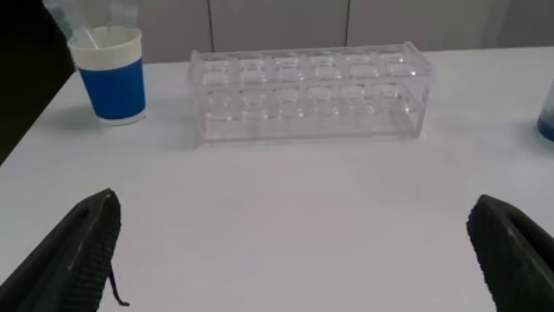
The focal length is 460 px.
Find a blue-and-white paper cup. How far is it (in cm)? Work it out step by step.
Location: (109, 64)
Edge pixels: (104, 28), (109, 123)
Span in the image = sqrt((109 - 104)**2 + (123 - 28)**2) = 95 px
Physical span ~ 10.5 cm
Depth = focal length * physical span / span in the image = 460 * 10.5 / 95 = 50.8 cm
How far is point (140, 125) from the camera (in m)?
0.522
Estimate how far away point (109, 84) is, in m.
0.491
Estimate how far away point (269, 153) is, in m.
0.464
